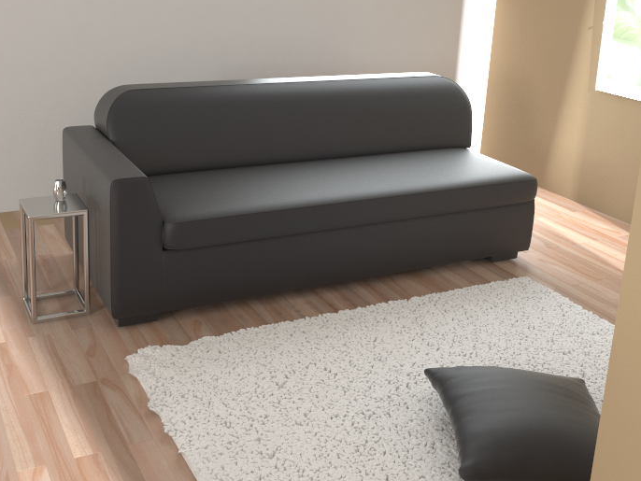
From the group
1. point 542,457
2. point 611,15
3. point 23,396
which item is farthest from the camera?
point 611,15

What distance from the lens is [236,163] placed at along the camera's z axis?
3.97m

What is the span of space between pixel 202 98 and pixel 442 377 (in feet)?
6.08

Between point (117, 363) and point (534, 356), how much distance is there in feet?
5.32

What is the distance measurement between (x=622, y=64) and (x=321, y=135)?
6.40 feet

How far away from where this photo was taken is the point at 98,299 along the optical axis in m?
3.65

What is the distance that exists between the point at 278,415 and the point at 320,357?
1.41 feet

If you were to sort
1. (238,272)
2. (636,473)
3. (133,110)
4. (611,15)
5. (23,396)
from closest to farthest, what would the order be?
(636,473) → (23,396) → (238,272) → (133,110) → (611,15)

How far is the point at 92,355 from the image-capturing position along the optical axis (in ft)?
10.5

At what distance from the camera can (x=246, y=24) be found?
4.88m

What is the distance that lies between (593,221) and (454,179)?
142cm

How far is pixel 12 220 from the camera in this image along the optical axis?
176 inches

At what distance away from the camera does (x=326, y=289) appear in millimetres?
3894

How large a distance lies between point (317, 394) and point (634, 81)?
2.96 metres

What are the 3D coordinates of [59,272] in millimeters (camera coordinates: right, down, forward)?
(-1233, 149, 3884)

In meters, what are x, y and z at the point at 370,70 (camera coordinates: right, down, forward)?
(0.34, -1.13, 5.42)

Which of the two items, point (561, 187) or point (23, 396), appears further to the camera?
point (561, 187)

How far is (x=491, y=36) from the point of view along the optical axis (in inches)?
229

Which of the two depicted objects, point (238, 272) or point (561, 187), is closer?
point (238, 272)

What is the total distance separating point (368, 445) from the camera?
2723mm

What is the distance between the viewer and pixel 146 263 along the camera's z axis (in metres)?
3.32

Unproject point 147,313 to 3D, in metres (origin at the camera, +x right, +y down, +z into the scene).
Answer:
(-0.71, 0.30, 3.42)

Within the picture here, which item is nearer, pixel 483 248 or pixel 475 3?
pixel 483 248
